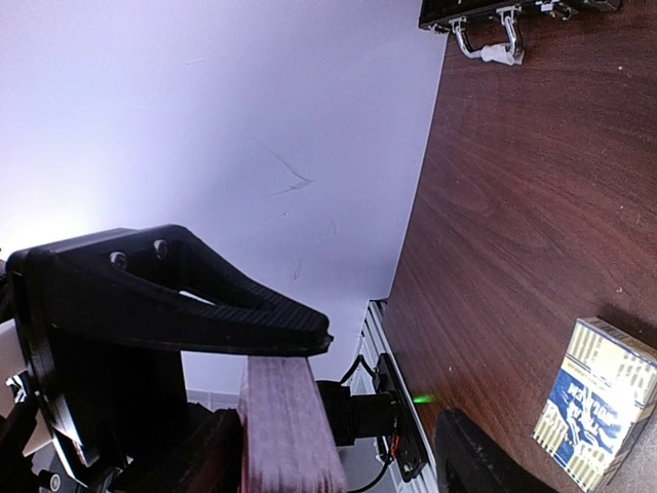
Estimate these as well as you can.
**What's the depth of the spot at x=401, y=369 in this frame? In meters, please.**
That's 0.467 meters.

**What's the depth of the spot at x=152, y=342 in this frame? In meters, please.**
That's 0.079 meters.

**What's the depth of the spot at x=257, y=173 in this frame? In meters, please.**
That's 0.490 meters.

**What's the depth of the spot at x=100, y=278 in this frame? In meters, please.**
That's 0.075 meters.

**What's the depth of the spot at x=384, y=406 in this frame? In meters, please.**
That's 0.433 meters.

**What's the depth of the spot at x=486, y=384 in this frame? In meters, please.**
That's 0.280 meters.

